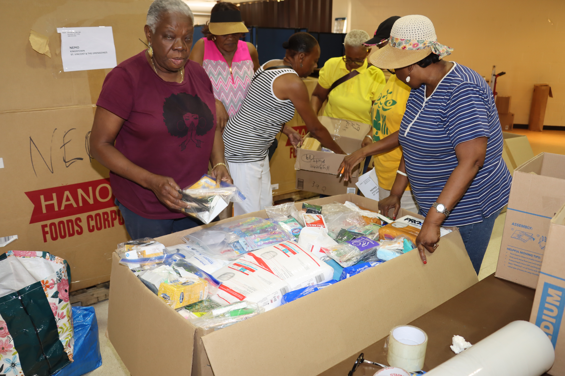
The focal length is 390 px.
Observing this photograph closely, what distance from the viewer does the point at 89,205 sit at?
89.7 inches

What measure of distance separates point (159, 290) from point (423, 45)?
1.12 m

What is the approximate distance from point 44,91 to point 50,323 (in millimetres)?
1191

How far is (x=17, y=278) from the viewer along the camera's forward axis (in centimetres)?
168

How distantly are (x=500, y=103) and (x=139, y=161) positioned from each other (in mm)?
7723

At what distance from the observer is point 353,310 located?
984mm

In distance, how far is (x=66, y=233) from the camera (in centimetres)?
222

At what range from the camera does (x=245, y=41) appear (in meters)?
3.14

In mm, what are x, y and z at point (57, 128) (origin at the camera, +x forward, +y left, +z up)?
(2113, 1219, 323)

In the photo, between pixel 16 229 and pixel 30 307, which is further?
pixel 16 229

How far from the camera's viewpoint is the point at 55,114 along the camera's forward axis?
6.88 ft

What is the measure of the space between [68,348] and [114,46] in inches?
62.1

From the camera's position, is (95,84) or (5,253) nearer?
(5,253)

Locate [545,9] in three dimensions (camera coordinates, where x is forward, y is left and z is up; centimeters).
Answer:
(693, -466, 317)

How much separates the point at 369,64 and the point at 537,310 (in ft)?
7.60

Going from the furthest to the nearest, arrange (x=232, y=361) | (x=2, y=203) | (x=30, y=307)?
(x=2, y=203) → (x=30, y=307) → (x=232, y=361)

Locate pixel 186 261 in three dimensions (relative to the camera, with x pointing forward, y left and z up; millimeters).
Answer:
(1133, 280, -214)

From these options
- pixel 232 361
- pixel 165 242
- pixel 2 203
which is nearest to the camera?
pixel 232 361

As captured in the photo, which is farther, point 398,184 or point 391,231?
point 398,184

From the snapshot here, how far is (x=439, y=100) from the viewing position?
136cm

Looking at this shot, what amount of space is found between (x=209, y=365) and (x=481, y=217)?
46.5 inches

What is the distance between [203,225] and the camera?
1.46m

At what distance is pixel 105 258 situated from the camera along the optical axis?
239 cm
